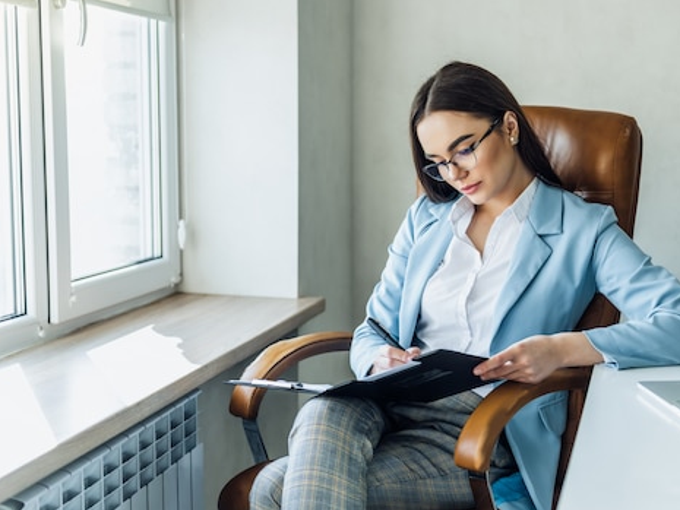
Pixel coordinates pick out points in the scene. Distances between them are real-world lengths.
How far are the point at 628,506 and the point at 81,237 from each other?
1621 millimetres

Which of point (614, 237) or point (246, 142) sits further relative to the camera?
point (246, 142)

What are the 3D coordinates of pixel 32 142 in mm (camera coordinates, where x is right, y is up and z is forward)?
(-611, 224, 2199)

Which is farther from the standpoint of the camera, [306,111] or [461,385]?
[306,111]

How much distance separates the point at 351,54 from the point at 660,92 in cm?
90

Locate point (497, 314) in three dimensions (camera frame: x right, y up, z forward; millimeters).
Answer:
(298, -113, 2055)

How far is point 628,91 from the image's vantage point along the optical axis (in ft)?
10.1

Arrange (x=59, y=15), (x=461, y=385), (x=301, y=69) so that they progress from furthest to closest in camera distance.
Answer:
(x=301, y=69) > (x=59, y=15) > (x=461, y=385)

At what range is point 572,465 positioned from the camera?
1.23 metres

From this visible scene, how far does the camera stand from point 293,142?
2.79 m

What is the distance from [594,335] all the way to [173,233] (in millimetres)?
1356

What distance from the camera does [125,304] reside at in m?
2.64

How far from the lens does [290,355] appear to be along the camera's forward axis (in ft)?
7.11

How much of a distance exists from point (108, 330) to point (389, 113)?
1.21 m

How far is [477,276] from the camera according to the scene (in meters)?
2.15

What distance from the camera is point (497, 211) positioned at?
2.19 meters

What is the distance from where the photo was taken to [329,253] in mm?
3120

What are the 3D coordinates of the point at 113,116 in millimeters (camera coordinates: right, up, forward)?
(-525, 322, 2557)

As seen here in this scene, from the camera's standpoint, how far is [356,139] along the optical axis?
3.30 meters

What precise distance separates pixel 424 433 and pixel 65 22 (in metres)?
1.13

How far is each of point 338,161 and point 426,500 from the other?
1.51m

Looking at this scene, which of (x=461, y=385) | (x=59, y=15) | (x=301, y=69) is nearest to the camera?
(x=461, y=385)
